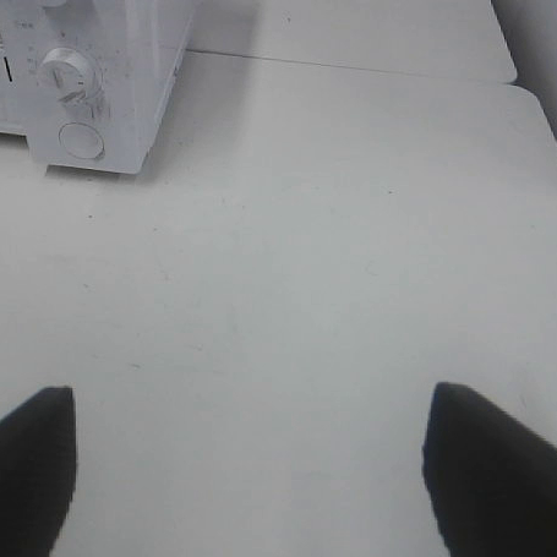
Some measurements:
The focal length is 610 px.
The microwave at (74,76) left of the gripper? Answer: Yep
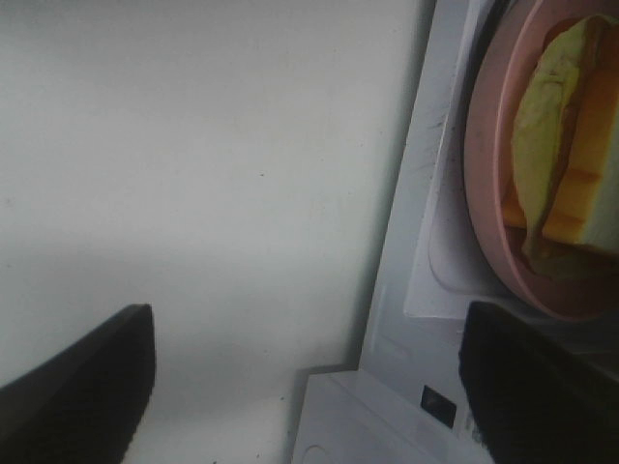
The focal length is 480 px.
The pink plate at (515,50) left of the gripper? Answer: Nope
